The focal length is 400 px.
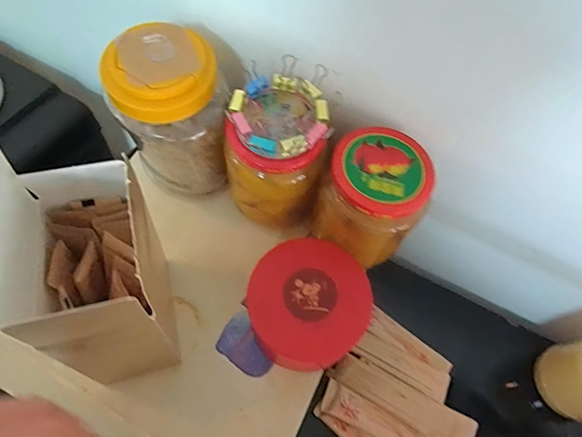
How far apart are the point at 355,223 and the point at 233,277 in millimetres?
145

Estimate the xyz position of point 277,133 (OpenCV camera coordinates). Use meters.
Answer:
(-0.011, -0.071, 0.324)

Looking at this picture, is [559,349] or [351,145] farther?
[559,349]

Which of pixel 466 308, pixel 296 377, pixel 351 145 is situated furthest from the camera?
pixel 466 308

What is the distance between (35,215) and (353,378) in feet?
1.066

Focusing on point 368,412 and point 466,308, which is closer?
point 368,412

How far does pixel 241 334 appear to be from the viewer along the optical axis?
384mm

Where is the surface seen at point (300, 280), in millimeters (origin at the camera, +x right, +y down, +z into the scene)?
(9, 51, 342)

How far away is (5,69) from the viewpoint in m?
0.480

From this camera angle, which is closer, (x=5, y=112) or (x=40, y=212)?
(x=40, y=212)

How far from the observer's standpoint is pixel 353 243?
35.0cm

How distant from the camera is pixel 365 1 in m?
0.705

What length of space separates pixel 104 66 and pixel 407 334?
397 mm

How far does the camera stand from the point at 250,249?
42.3 cm

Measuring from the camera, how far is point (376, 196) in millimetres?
305

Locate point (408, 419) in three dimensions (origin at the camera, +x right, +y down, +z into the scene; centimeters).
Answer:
(11.6, 19.6, 40.7)

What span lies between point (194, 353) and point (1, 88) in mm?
384

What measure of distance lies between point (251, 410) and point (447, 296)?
0.298 m

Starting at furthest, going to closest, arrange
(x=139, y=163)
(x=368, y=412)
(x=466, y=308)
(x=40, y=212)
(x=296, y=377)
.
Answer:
1. (x=466, y=308)
2. (x=139, y=163)
3. (x=368, y=412)
4. (x=296, y=377)
5. (x=40, y=212)

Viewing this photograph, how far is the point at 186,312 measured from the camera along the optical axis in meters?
0.389

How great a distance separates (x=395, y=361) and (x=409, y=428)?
6.2 centimetres

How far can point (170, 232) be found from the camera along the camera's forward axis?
16.22 inches

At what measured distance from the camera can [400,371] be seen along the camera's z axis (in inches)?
16.97
